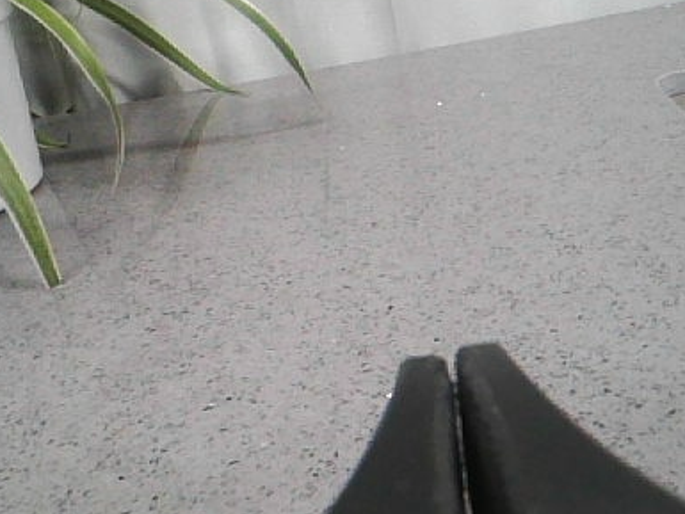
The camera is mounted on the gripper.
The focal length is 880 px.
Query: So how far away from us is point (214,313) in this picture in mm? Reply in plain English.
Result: Roughly 383 mm from the viewpoint.
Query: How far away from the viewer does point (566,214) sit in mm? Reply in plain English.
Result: Estimated at 397 mm.
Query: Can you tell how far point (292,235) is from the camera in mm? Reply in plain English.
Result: Depth: 440 mm.
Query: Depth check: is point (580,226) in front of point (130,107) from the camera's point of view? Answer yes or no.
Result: Yes
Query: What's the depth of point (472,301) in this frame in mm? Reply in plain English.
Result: Somewhere near 348 mm.
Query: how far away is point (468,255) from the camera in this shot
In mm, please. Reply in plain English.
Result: About 382 mm from the camera.
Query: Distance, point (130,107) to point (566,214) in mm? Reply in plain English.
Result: They're about 450 mm apart.
